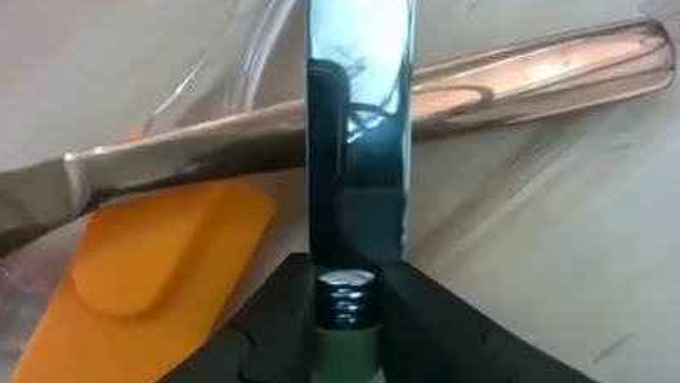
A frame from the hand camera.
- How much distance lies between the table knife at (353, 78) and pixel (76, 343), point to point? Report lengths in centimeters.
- roughly 7.3 centimeters
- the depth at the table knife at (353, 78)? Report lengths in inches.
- 3.7 inches.
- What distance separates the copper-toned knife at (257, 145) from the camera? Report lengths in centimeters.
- I'd estimate 9.8 centimeters.
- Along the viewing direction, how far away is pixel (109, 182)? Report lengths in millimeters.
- 96 millimeters or so.
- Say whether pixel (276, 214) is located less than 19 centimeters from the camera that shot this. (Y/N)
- Y.
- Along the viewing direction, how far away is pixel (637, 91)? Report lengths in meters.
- I'd say 0.111 meters.
